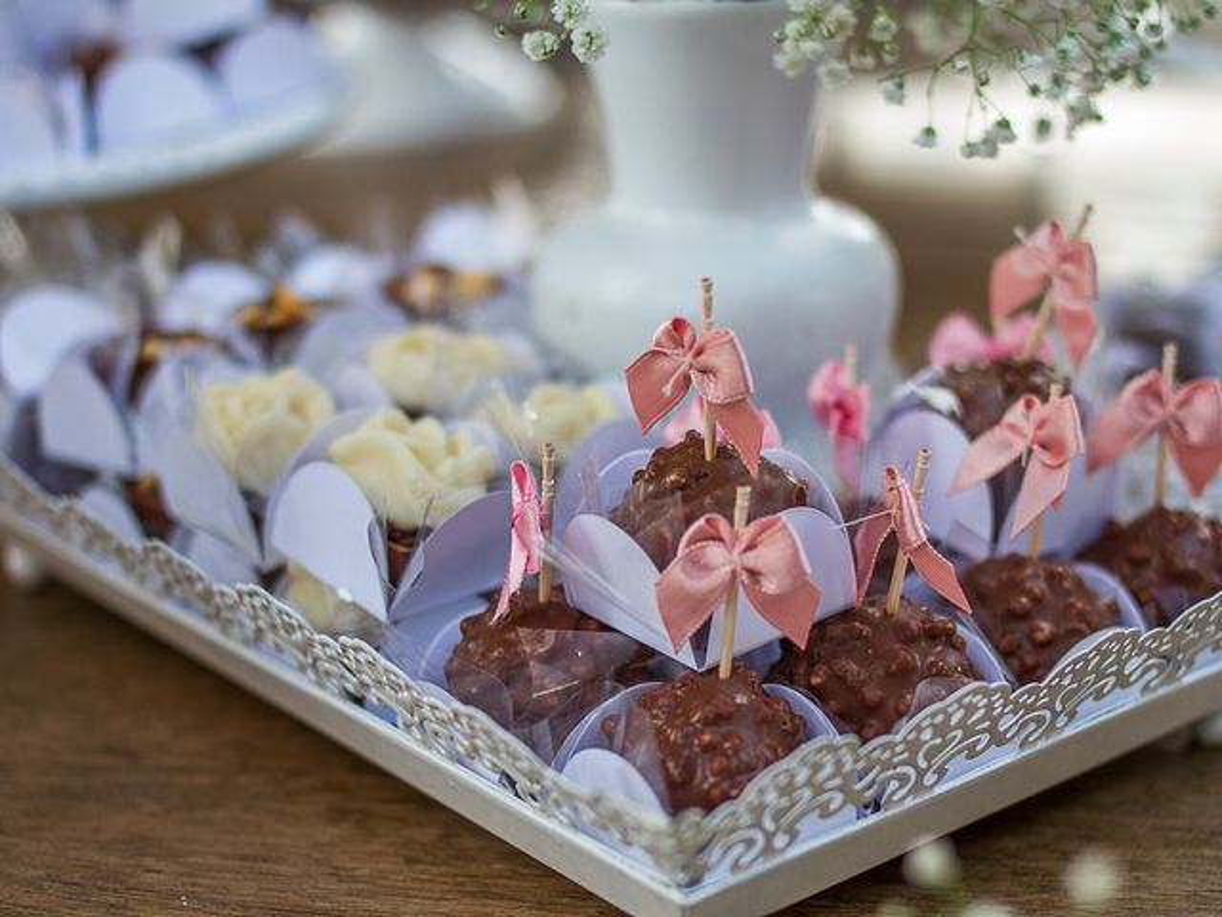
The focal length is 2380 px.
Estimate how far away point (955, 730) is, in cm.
42.0
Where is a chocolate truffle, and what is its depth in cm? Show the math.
Location: (875, 663)
Opposite edges: (774, 677), (965, 642)
Span in pixels = √((965 − 774)² + (677 − 642)²) = 194 px
True span ≈ 3.5 cm
Depth = focal length × true span / span in pixels = 2380 × 3.5 / 194 = 42.9 cm
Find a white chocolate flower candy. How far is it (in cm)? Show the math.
Location: (413, 467)
Opposite edges: (331, 447), (485, 486)
Span in pixels = √((485 − 331)² + (486 − 447)²) = 159 px
True span ≈ 3.2 cm
Depth = focal length × true span / span in pixels = 2380 × 3.2 / 159 = 47.9 cm
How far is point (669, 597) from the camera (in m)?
0.416
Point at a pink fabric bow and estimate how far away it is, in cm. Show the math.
Location: (737, 568)
Opposite edges: (657, 581), (808, 575)
Span in pixels = √((808 − 657)² + (581 − 575)²) = 151 px
True span ≈ 2.6 cm
Depth = focal length × true span / span in pixels = 2380 × 2.6 / 151 = 41.0 cm
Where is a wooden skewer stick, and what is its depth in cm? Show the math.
Location: (734, 591)
Opposite edges: (724, 679), (743, 486)
Span in pixels = √((743 − 724)² + (679 − 486)²) = 194 px
True span ≈ 3.3 cm
Depth = focal length × true span / span in pixels = 2380 × 3.3 / 194 = 40.5 cm
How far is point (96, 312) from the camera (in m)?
0.617
